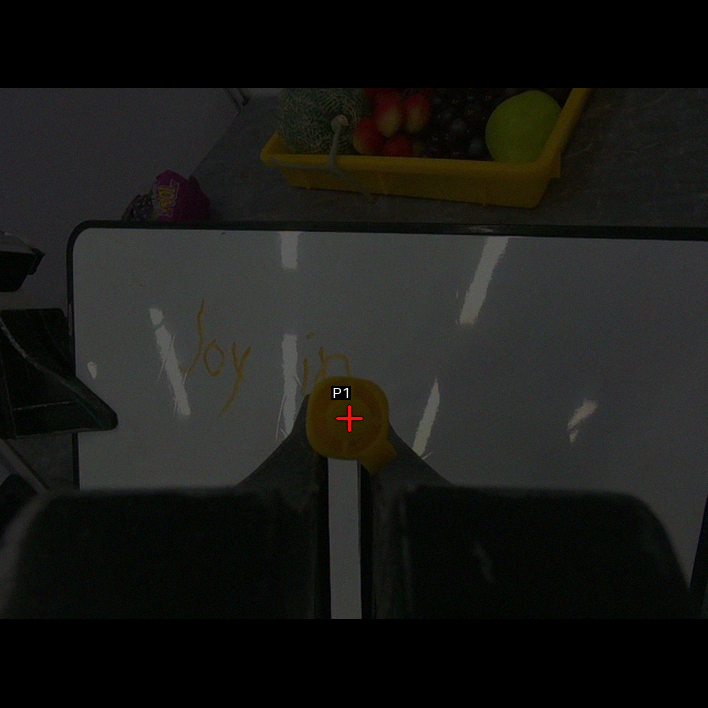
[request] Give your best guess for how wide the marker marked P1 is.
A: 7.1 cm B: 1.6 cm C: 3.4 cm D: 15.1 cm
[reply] B
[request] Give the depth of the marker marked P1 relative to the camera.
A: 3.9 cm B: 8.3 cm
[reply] B
